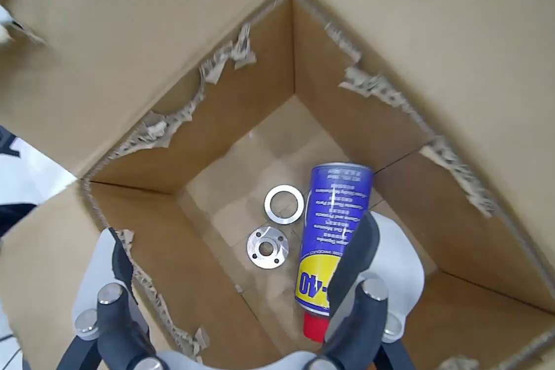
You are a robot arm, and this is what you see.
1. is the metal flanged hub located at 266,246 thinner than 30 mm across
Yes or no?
no
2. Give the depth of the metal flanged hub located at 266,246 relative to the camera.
320 mm
